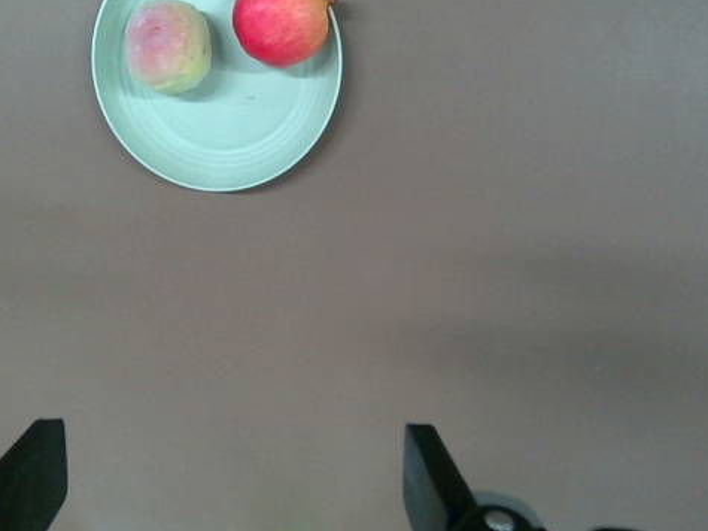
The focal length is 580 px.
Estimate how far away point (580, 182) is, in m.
0.512
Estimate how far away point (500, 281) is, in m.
0.541
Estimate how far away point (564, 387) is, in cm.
55.6
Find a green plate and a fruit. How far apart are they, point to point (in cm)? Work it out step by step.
Green plate: at (230, 134), depth ≈ 54.2 cm
Fruit: at (279, 15), depth ≈ 45.1 cm
Offset across the image ≈ 9.2 cm
Depth offset = 54.2 - 45.1 = 9.1 cm
Straight-line distance = √(offset across the image² + depth offset²) = √(9.2² + 9.1²) = 12.9 cm
